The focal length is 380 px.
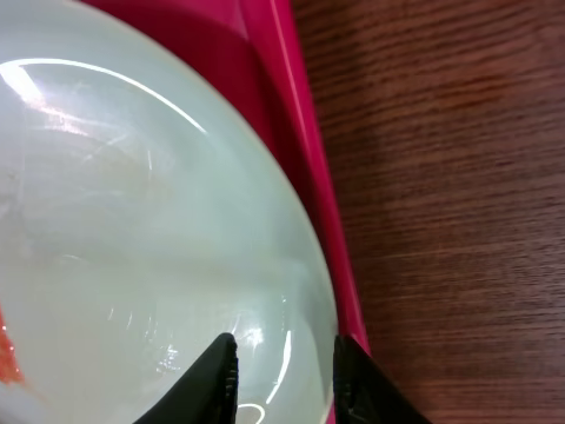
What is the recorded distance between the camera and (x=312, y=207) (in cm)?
10.9

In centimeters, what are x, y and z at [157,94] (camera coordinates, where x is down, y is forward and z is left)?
(-3.1, 10.1, 3.3)

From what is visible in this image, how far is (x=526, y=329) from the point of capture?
11.3 centimetres

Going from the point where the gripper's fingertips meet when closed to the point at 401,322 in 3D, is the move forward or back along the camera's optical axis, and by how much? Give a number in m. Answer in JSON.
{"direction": "forward", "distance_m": 0.024}

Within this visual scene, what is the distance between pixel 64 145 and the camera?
111 mm

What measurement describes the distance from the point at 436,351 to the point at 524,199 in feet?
0.176

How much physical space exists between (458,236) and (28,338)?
0.152m

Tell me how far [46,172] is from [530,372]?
16.1cm

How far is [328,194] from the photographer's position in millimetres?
107

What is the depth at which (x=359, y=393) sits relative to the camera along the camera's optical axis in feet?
0.224

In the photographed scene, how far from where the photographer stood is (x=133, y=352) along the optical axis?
132mm

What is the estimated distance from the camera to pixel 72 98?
0.346 ft

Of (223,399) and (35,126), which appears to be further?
(35,126)

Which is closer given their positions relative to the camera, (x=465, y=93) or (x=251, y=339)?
(x=465, y=93)

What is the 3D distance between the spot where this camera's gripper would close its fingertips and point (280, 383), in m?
0.035

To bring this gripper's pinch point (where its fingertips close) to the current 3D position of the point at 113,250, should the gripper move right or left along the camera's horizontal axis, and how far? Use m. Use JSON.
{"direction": "left", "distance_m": 0.054}

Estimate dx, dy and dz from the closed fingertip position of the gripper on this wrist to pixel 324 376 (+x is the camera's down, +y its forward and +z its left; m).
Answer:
(0.016, 0.022, -0.012)

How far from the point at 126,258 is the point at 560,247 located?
0.127 metres

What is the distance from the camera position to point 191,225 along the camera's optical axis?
0.112 meters

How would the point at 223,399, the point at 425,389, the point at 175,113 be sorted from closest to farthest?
the point at 223,399 < the point at 175,113 < the point at 425,389

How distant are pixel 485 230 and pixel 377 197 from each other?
31 millimetres

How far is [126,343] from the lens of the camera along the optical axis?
13.2 centimetres

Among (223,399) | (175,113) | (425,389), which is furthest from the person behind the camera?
(425,389)

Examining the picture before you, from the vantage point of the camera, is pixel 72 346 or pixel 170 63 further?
pixel 72 346

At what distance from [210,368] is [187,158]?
56 mm

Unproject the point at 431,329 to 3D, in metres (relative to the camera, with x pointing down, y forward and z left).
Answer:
(0.036, 0.118, -0.046)

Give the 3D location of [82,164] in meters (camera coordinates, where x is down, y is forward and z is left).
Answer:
(-0.014, 0.112, 0.059)
